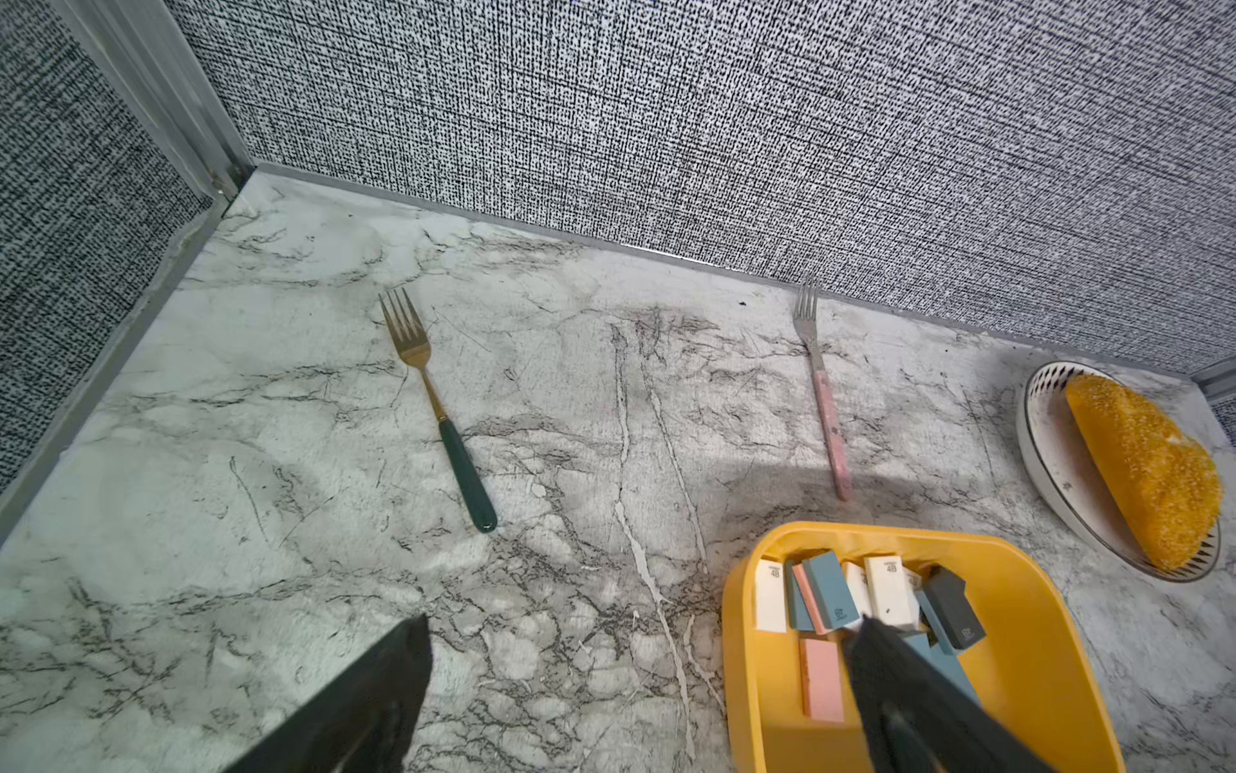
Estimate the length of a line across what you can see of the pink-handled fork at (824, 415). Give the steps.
Actual size ≈ 20.3 cm
Edge pixels: (801, 288), (840, 499)
Size in pixels = sqrt((840 - 801)^2 + (499 - 288)^2) = 215 px
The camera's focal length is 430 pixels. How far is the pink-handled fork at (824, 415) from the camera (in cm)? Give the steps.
Distance = focal length * actual size / size in pixels = 430 * 20.3 / 215 = 40.6 cm
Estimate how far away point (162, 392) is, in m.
0.286
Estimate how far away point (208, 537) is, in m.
0.258
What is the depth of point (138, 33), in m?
0.303
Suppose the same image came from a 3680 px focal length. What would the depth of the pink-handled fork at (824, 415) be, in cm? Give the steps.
Distance = focal length * actual size / size in pixels = 3680 * 20.3 / 215 = 347.5 cm
